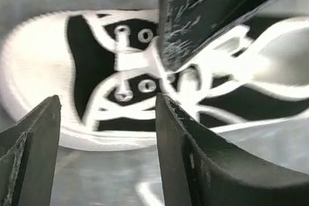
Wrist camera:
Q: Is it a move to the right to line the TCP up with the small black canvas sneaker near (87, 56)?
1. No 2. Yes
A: 1
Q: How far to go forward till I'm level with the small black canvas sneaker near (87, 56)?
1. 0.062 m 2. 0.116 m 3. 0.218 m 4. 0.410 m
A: 1
